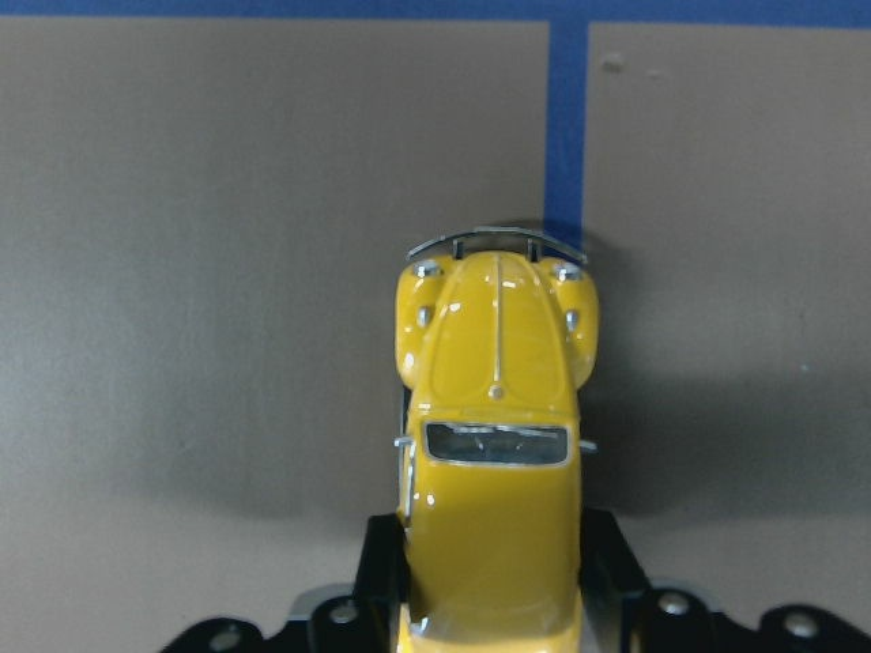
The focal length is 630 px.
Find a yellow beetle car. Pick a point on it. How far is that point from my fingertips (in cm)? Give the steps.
Where the fingertips would meet: at (488, 555), depth ≈ 16.0 cm
Yellow beetle car: at (497, 323), depth ≈ 13.7 cm
Forward = object depth − fingertip depth = 13.7 − 16.0 = -2.3 cm
Right of the fingertips ≈ 0.0 cm
Down from the fingertips ≈ -5.9 cm
Total distance = √(forward² + right² + down²) = √((-2.3)² + 0.0² + (-5.9)²) = 6.3 cm
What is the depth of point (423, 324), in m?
0.144
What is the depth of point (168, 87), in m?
0.161
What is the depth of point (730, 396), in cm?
16.8
